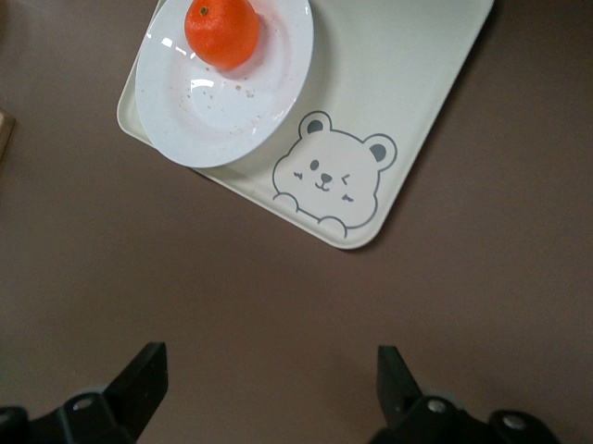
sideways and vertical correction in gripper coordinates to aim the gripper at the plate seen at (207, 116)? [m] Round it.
0.09 left, then 0.15 up
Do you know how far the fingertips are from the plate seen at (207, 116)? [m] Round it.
0.32
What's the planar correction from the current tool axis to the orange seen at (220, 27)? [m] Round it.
0.06 left, then 0.23 up
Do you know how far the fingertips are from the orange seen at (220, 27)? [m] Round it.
0.31
